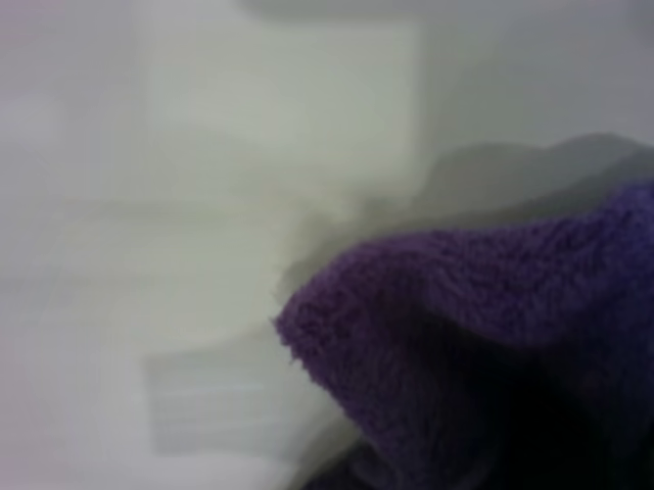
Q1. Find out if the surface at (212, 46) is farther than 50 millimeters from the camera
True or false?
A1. True.

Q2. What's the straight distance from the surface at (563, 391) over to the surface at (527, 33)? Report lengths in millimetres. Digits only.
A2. 72

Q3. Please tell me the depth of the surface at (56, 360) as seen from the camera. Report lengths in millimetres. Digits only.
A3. 126

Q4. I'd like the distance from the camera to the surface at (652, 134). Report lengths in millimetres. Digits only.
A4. 120

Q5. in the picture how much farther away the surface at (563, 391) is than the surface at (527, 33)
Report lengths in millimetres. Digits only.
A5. 22

